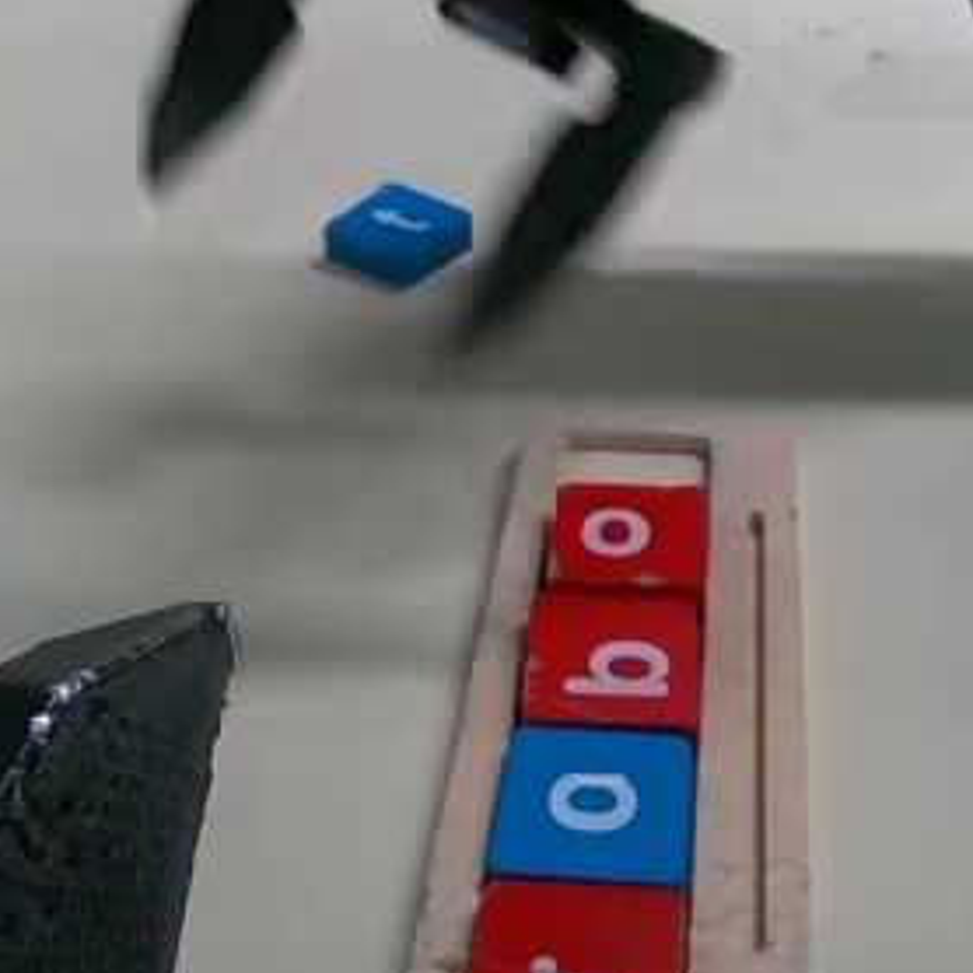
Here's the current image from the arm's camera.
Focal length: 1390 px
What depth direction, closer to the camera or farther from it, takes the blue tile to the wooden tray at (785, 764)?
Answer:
Closer.
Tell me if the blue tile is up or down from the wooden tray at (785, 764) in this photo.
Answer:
Up.
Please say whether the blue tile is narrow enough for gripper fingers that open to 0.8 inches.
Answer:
No.
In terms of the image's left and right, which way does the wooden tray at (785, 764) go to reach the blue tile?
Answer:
Left.
